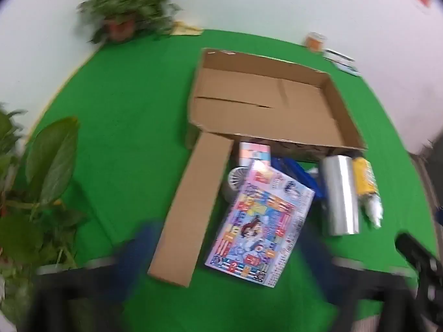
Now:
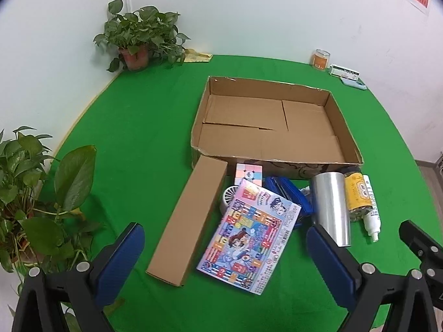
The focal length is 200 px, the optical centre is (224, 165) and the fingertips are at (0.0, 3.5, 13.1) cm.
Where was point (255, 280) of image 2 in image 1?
[268, 272]
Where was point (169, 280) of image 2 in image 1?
[176, 281]
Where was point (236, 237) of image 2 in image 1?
[248, 226]
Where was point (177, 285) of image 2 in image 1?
[185, 286]
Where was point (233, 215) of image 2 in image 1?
[245, 201]
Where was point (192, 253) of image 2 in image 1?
[200, 247]
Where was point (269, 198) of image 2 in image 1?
[283, 181]
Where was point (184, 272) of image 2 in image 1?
[193, 270]
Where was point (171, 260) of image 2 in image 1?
[177, 256]
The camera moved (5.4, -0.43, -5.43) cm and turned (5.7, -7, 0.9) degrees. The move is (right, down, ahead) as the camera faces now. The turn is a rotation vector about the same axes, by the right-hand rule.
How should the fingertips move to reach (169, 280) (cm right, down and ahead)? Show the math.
Match in image 1: (176, 281)
Lens distortion: too large to triangulate
Depth by eye ≈ 27.5 cm
Right of the camera ≈ -8.7 cm
Down from the camera ≈ 18.5 cm
From the fingertips = (right, down, depth) − fingertips = (-8.7, 18.5, 27.5) − (0.0, 3.5, 13.1) = (-8.7, 15.0, 14.4) cm
Would closing now pinch that exact spot? no
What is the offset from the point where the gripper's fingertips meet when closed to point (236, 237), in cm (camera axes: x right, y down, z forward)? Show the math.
Match in image 1: (248, 226)
Lens distortion: small
Corrected for the turn = (248, 226) rotated by (-5.7, 7, -0.9) degrees = (276, 250)
Shift in x = 276 − 236 = 40 px
Pixels from centre = 276 − 224 = 52 px
Depth = (focal length × move right − pixels from centre × move ahead) / shift = (200 × 5.4 − 52 × (-5.43)) / 40 = (1080 − (-282.36)) / 40 = 1362.36 / 40 = 34.1 cm
Right of the camera ≈ 2.2 cm
Down from the camera ≈ 13.0 cm
From the fingertips = (right, down, depth) − fingertips = (2.2, 13.0, 34.1) − (0.0, 3.5, 13.1) = (2.2, 9.5, 21.0) cm
Would closing now pinch that exact spot? no
